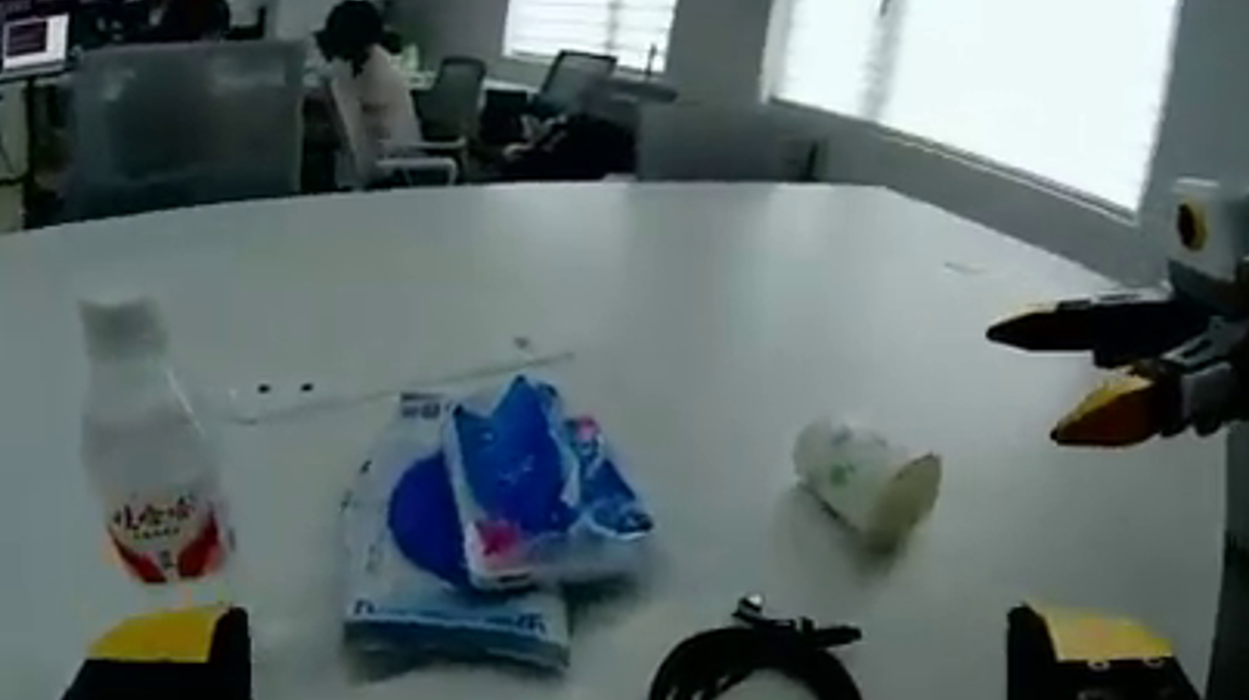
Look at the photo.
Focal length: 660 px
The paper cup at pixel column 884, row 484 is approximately 5.5 cm in width.
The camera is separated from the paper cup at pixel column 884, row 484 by 37.2 cm.
